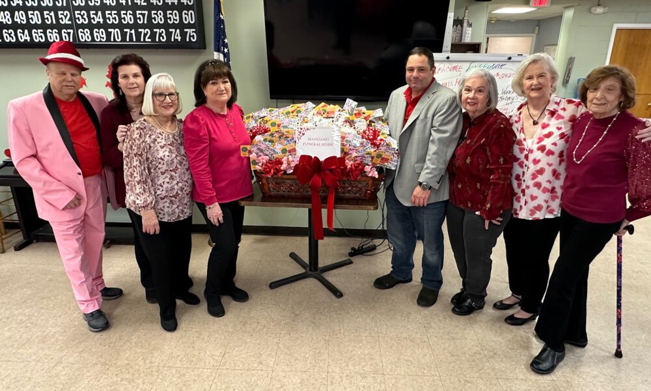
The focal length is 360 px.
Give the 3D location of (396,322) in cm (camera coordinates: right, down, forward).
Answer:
(44, 78, 221)

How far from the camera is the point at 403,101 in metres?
2.15

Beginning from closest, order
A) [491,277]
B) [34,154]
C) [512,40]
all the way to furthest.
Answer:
[34,154] → [491,277] → [512,40]

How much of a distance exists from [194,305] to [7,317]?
1.14m

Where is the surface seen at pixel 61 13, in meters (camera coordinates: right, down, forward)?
(-2.13, -1.47, 2.89)

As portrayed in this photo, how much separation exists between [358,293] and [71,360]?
1710 millimetres

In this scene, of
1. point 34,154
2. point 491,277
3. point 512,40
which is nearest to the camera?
point 34,154

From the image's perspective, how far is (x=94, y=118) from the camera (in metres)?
2.10

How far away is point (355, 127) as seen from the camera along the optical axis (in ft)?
6.54

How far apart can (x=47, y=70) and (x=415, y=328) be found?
2.52 m

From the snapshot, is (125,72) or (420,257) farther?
(420,257)

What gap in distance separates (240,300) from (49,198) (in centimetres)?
125

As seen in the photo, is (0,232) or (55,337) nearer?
(55,337)

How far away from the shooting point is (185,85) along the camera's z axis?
315 cm

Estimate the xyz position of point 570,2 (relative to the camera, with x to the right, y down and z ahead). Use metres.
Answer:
(3.63, -2.86, 5.28)

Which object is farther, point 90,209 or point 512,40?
point 512,40

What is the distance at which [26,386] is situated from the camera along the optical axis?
1741 mm

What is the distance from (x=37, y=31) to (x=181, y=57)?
116 cm

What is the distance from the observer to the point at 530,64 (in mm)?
1798

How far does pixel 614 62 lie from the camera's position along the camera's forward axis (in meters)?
5.61

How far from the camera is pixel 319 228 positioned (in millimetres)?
2164

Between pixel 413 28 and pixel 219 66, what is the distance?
1643 mm

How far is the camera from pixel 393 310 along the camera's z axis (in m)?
2.33
